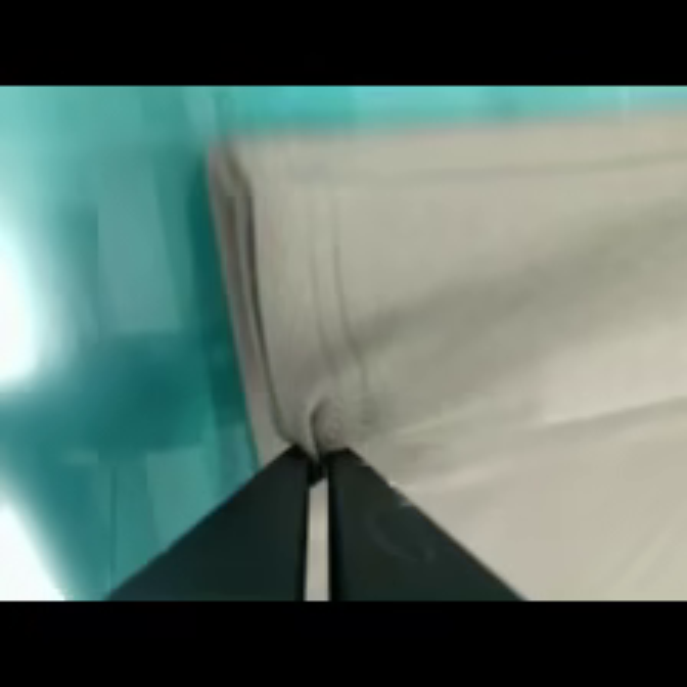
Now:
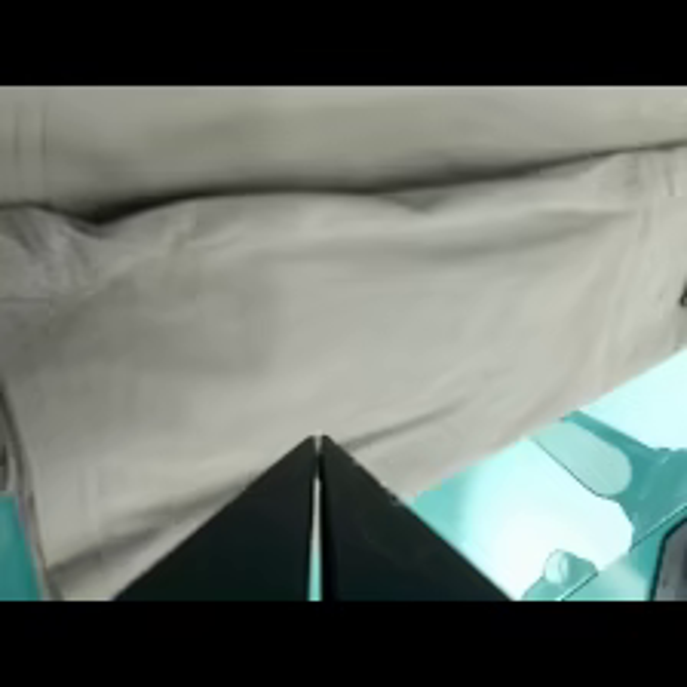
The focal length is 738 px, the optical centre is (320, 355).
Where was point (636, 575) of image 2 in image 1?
out of view
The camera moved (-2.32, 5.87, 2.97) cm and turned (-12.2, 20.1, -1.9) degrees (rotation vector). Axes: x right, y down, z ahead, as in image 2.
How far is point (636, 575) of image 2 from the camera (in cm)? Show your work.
Match in image 1: out of view, so can't triangulate
Depth by eye ≈ 57.8 cm
